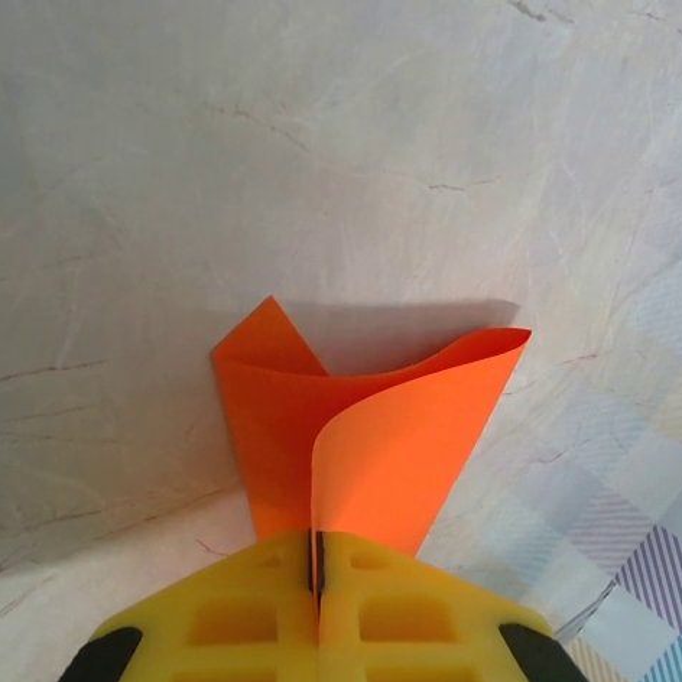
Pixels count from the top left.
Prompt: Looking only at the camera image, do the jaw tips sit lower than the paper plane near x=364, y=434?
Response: Yes.

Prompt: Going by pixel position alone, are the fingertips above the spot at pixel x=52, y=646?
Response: Yes.

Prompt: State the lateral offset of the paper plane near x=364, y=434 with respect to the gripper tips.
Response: Probably 0.9 cm to the right.

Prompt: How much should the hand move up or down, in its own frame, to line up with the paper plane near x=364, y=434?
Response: 1.1 cm up in the wrist view.

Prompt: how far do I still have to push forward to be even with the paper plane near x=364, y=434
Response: Still 2.1 cm.

